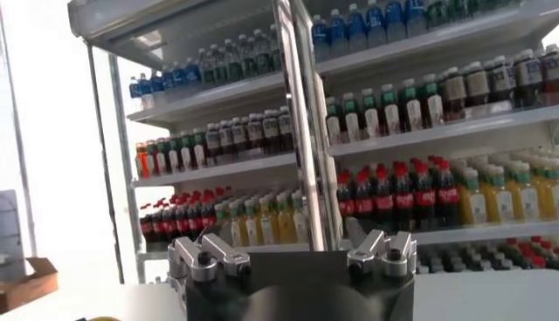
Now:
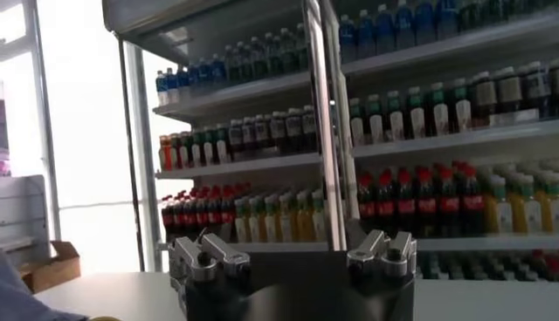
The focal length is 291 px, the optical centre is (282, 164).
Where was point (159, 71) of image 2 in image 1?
[132, 77]
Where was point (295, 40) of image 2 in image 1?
[269, 41]
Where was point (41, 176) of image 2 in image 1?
[13, 191]
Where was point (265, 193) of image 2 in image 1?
[246, 196]
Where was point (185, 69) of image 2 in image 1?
[159, 74]
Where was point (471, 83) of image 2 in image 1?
[441, 78]
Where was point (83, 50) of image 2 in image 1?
[53, 57]
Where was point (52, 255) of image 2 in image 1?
[29, 272]
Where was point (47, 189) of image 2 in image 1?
[20, 204]
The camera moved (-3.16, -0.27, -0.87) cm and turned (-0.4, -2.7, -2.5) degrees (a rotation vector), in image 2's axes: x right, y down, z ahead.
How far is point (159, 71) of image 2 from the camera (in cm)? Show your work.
Same point in image 1: (132, 77)
Lens distortion: small
Without the rotation = (132, 77) rotated by (0.4, 2.7, 2.5) degrees = (153, 71)
Parallax in x = 153 - 159 = -6 px, too small to triangulate
Estimated depth ≈ 153.1 cm
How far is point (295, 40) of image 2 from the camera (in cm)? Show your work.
Same point in image 1: (269, 41)
Lens distortion: small
Without the rotation = (269, 41) rotated by (0.4, 2.7, 2.5) degrees = (288, 39)
Parallax in x = 288 - 295 = -7 px, too small to triangulate
Estimated depth ≈ 126.6 cm
